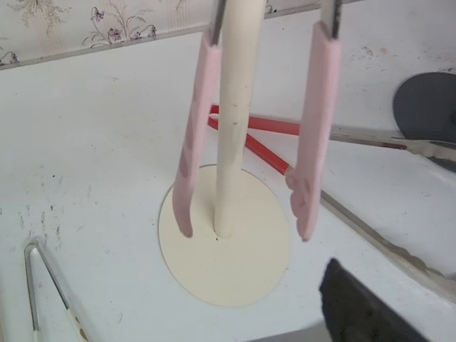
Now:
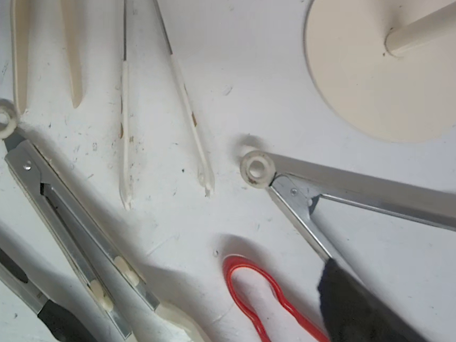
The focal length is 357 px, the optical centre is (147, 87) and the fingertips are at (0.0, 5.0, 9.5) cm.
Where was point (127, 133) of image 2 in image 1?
out of view
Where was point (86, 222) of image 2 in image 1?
out of view
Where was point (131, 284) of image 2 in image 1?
out of view
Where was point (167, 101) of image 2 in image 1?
out of view
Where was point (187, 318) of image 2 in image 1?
out of view
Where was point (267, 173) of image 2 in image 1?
out of view
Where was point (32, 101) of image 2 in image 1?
out of view
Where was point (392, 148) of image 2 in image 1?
[249, 310]
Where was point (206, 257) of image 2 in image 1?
out of view
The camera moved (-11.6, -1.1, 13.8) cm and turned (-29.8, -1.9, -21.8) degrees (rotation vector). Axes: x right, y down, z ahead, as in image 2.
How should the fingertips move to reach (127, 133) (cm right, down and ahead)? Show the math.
In image 1: out of view, so can't triangulate
Depth by eye ≈ 26.1 cm
Right of the camera ≈ -1.5 cm
Down from the camera ≈ 3.1 cm
From the fingertips = (right, down, depth) - fingertips = (-1.5, 3.1, 26.1) - (0.0, 5.0, 9.5) = (-1.5, -1.9, 16.6) cm
Is that point where the fingertips would close? no
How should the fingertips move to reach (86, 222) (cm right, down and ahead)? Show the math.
In image 1: out of view, so can't triangulate
Depth by eye ≈ 23.7 cm
Right of the camera ≈ -4.1 cm
Down from the camera ≈ 8.4 cm
From the fingertips = (right, down, depth) - fingertips = (-4.1, 8.4, 23.7) - (0.0, 5.0, 9.5) = (-4.1, 3.4, 14.2) cm
Is that point where the fingertips would close? no
